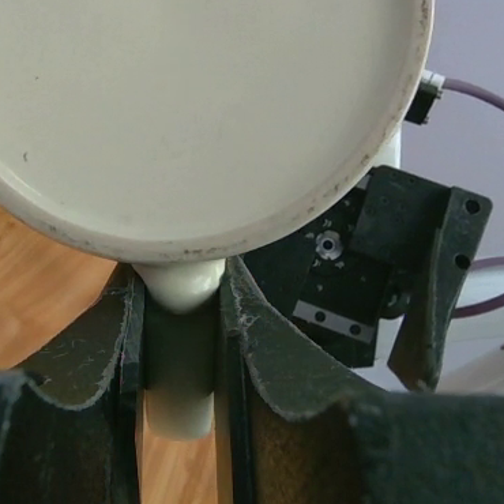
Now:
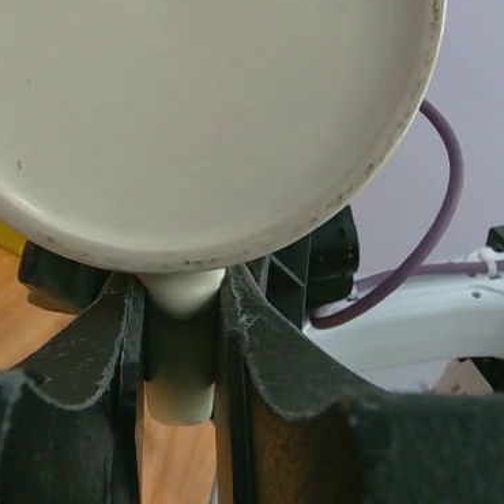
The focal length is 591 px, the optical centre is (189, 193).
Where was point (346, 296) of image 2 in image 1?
moved
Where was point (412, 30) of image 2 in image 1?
moved
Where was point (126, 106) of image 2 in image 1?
moved
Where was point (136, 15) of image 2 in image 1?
moved
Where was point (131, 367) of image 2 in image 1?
on the gripper
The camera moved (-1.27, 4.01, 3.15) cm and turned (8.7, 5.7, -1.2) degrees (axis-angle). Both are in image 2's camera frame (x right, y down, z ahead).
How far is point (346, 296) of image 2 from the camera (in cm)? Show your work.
Match in image 1: it moved, so can't triangulate
Depth: about 35.6 cm
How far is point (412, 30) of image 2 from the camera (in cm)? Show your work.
Match in image 1: it moved, so can't triangulate
Depth: about 10.4 cm
